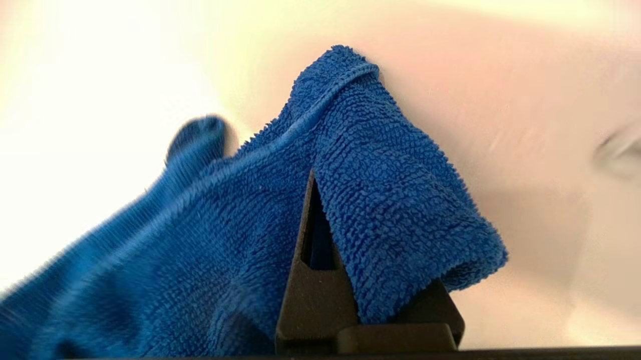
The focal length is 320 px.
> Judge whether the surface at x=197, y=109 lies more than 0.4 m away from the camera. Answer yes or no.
no
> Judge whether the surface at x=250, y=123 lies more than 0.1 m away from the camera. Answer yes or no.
yes
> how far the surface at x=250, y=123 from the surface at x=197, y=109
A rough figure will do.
3 cm
